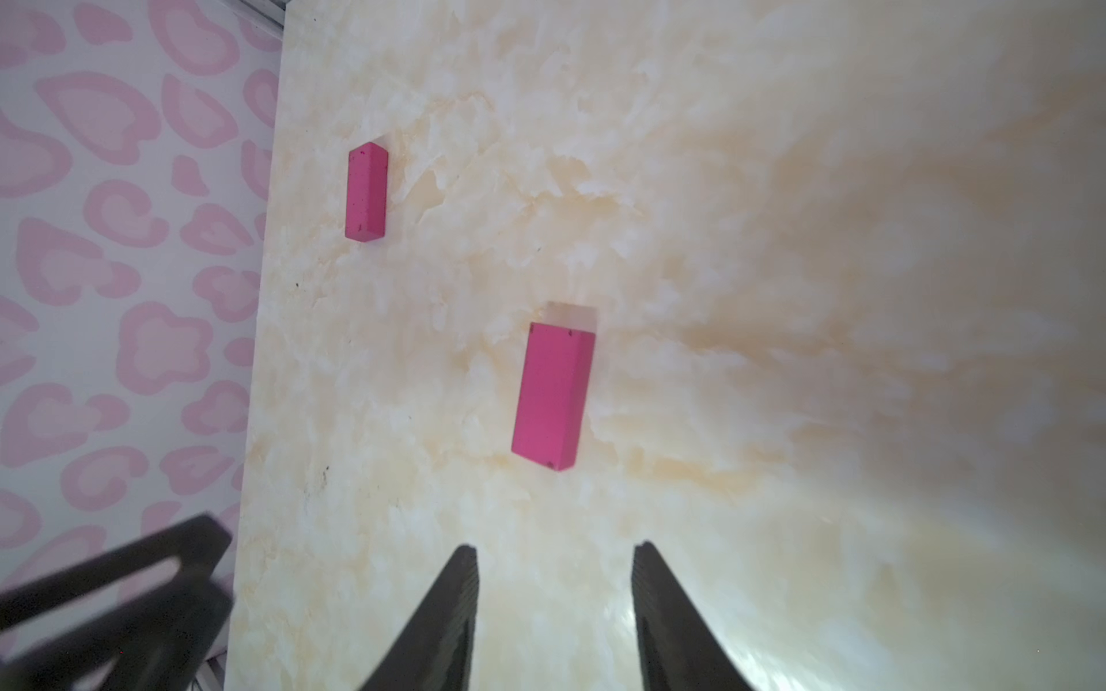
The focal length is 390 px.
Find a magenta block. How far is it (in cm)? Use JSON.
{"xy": [559, 349], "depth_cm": 17.7}
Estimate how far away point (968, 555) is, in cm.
11.1
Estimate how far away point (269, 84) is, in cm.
45.6
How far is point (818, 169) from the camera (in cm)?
13.5
